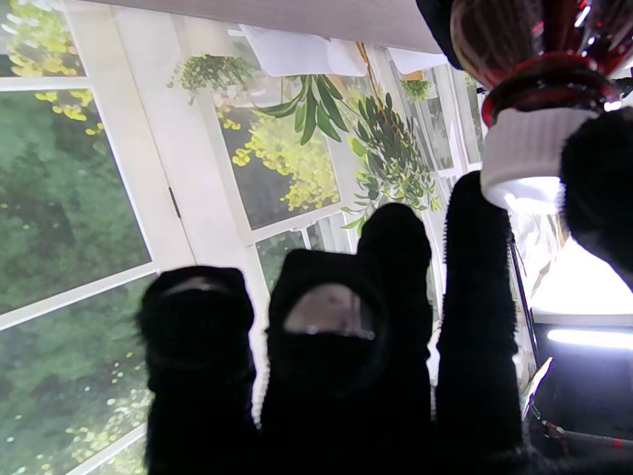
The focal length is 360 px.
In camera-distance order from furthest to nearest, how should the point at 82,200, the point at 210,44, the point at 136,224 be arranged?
the point at 210,44 > the point at 136,224 > the point at 82,200

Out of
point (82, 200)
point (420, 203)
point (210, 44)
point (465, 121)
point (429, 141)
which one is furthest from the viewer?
point (465, 121)

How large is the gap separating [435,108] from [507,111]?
110.8 centimetres

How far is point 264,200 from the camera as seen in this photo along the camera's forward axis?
55.5 cm

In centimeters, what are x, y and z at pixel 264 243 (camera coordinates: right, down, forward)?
(-7.7, 0.8, 55.6)

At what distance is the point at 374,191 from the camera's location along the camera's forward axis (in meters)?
0.75

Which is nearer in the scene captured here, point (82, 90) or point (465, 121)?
point (82, 90)

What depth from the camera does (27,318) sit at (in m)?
0.36

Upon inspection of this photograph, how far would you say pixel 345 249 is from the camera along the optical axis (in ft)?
2.25

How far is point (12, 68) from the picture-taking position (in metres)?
0.37

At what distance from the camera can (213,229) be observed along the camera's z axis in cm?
49.8

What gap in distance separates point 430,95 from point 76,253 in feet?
3.28

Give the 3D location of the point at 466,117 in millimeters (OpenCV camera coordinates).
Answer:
(534, -426, 1226)

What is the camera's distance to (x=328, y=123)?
2.164 ft

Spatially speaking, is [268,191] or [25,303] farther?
[268,191]

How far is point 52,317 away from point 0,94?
21.2 centimetres

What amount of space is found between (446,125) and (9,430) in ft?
3.85

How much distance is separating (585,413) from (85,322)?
10.347 ft

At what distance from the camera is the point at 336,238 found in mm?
667

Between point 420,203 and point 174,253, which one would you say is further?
point 420,203

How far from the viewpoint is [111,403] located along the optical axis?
40.9cm

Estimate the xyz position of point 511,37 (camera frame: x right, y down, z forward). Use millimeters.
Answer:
(53, -55, 92)

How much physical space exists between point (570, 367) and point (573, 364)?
0.090 ft
